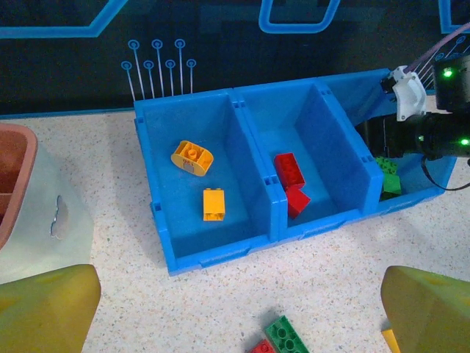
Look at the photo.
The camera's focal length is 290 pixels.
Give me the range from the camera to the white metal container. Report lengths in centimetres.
27.6 cm
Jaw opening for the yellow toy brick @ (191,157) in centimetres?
6.0 cm
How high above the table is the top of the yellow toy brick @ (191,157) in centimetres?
4.5 cm
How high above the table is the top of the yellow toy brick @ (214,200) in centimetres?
3.6 cm
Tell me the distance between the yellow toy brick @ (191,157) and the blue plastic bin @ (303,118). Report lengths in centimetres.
22.4 cm
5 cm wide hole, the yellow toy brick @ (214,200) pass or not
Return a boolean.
true
